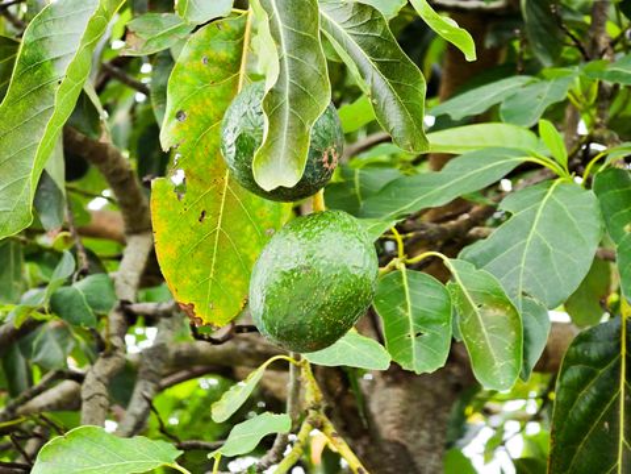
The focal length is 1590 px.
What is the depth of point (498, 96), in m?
1.348
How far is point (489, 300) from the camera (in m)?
1.123
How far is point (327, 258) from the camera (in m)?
0.954
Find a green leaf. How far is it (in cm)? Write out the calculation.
Pixel: (209, 195)
Opposite edges: (204, 26), (209, 321)
Span in the image = sqrt((209 - 204)^2 + (321 - 26)^2) = 295 px
True span: about 19.8 cm
Depth = focal length * true span / span in the image = 1590 * 19.8 / 295 = 106.7 cm
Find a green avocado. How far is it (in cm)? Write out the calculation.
Pixel: (313, 281)
Opposite edges: (274, 342), (354, 217)
Span in the image = sqrt((354 - 274)^2 + (342 - 217)^2) = 148 px
True span: about 8.9 cm
Depth = focal length * true span / span in the image = 1590 * 8.9 / 148 = 95.6 cm
